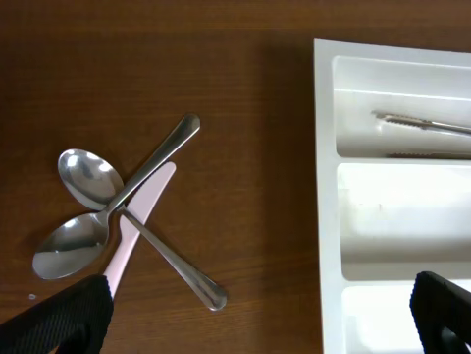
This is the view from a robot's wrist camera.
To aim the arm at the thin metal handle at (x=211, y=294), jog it 1.8 in left and 5.7 in down.
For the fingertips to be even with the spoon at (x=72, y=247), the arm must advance 5.6 in.
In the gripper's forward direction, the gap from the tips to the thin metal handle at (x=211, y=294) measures 5.4 in.
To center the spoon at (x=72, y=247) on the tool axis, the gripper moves 6.3 in left and 3.8 in down.
